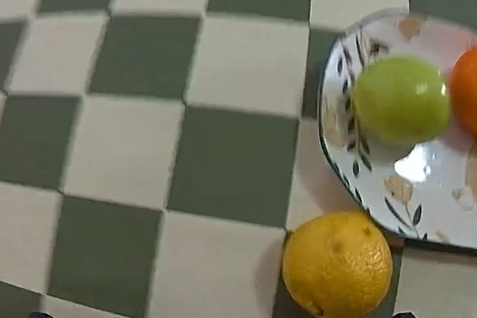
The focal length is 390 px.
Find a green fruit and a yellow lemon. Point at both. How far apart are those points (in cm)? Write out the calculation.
Green fruit: at (402, 104), depth ≈ 19.5 cm
Yellow lemon: at (338, 263), depth ≈ 18.6 cm
Gap across the image ≈ 9.4 cm
Depth gap = 19.5 - 18.6 = 0.9 cm
Total distance = √(gap across the image² + depth gap²) = √(9.4² + 0.9²) = 9.4 cm
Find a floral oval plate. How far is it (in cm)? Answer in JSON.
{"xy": [456, 190], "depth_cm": 23.1}
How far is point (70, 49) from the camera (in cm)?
28.7
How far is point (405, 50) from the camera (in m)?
0.243
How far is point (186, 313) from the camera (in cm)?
24.8
